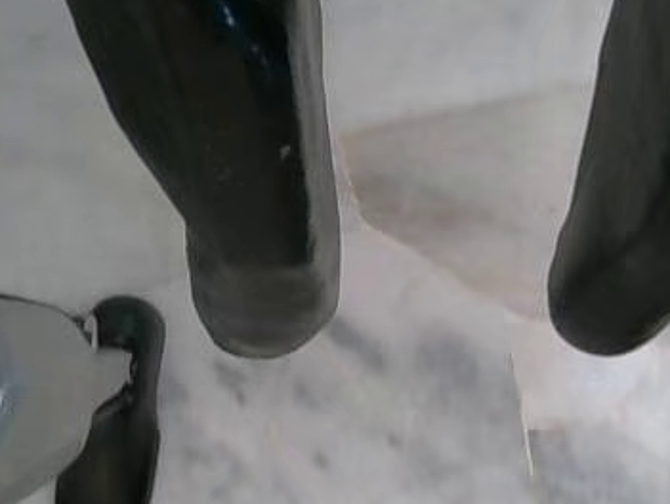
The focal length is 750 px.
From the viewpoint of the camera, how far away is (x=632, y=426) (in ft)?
1.999

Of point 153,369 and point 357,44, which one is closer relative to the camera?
point 153,369

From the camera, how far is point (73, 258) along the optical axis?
61.4 cm

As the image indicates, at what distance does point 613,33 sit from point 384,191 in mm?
559

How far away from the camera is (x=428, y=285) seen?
0.623 meters

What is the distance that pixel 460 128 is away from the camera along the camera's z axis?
65.4 cm

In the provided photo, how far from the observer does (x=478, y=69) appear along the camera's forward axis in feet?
2.186

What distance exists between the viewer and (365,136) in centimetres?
64.8

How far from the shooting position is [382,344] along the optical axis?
0.610m

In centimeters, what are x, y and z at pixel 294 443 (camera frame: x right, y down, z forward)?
(-3.2, 15.2, 58.9)

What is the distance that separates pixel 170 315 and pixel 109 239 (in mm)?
79

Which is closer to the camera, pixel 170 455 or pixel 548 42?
pixel 170 455

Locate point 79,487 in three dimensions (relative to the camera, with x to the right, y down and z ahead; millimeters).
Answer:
(-182, 168, 533)

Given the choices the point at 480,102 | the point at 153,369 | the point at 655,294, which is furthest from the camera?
the point at 480,102

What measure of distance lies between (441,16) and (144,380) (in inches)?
15.69

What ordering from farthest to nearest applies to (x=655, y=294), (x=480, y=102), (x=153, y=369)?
(x=480, y=102) > (x=153, y=369) > (x=655, y=294)

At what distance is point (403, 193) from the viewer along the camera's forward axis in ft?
2.096

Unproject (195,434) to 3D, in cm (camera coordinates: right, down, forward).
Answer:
(-10.9, 14.3, 58.8)

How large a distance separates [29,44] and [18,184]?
0.121 metres

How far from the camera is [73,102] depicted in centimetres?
64.6

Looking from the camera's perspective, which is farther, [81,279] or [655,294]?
[81,279]

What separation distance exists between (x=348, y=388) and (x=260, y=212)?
54.4cm
